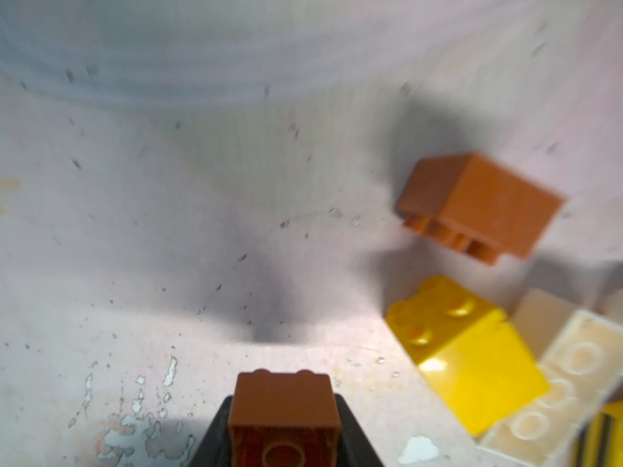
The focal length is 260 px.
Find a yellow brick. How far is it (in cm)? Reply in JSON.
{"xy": [471, 355], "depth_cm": 8.9}
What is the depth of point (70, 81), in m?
0.097
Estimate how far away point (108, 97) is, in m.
0.098
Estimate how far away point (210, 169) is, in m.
0.104
